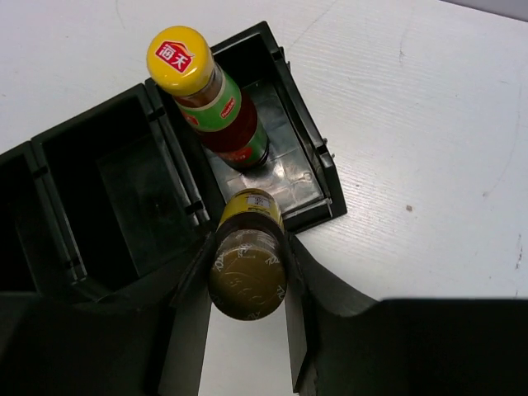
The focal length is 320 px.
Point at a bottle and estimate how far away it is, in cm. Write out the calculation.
Pixel: (219, 110)
Edge pixels: (185, 118), (232, 81)
Size in the image = sqrt((232 - 185)**2 + (118 - 81)**2) = 60 px
True size ~ 3.8 cm
Depth = focal length * true size / size in the image = 320 * 3.8 / 60 = 20.3 cm
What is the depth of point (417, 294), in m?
0.317
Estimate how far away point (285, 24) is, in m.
0.354
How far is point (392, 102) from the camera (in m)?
0.333
